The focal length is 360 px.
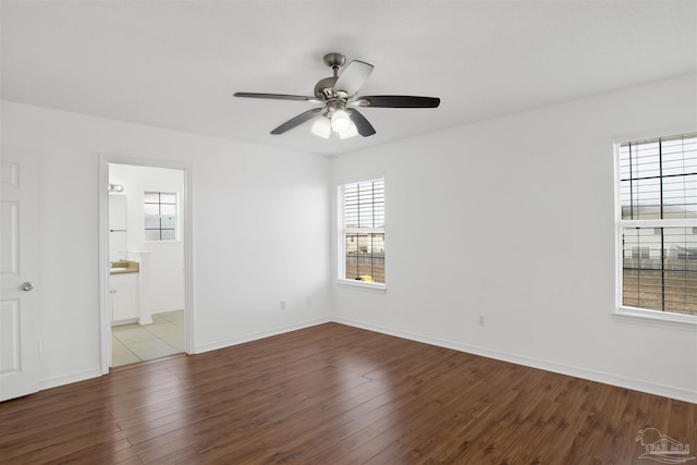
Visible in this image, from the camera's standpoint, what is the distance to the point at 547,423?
264cm

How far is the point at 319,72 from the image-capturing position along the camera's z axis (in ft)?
9.07

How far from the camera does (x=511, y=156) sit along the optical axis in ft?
12.7

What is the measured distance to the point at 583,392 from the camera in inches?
122

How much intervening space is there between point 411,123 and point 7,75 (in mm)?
3535

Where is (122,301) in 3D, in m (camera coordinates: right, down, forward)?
(-3.52, 1.07, 5.67)

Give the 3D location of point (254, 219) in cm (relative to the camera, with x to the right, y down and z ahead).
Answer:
(-127, -18, 491)

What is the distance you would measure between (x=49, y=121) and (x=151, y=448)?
307 centimetres

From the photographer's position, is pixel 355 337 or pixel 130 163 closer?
pixel 130 163

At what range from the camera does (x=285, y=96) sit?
2.36 meters

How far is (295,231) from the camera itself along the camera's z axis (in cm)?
539

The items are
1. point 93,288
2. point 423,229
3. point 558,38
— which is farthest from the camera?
point 423,229

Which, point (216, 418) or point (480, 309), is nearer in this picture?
point (216, 418)

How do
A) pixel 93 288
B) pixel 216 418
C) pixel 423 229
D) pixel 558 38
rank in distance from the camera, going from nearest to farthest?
1. pixel 558 38
2. pixel 216 418
3. pixel 93 288
4. pixel 423 229

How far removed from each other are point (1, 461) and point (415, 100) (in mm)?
3493

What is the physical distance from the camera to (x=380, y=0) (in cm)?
193

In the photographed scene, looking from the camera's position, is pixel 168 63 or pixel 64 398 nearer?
pixel 168 63

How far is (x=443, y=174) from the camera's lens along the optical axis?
442cm

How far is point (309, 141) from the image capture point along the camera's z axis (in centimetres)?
481

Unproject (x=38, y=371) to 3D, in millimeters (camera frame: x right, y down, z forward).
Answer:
(-2775, 1248, 3258)

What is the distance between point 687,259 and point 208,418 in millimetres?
4063

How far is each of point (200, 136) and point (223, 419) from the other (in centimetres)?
318

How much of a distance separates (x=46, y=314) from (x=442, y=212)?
4.22m
